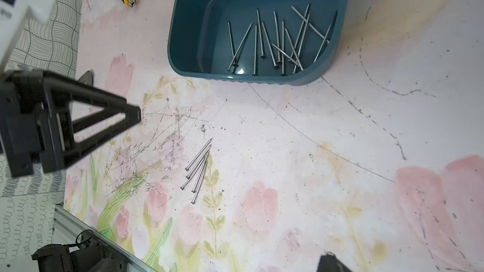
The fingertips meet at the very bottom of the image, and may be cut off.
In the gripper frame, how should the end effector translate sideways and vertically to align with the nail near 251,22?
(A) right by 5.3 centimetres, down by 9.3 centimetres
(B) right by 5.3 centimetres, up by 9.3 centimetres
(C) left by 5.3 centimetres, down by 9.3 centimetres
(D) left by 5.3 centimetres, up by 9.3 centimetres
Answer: B
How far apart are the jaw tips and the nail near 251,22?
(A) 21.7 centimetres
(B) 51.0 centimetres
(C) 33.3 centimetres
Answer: C
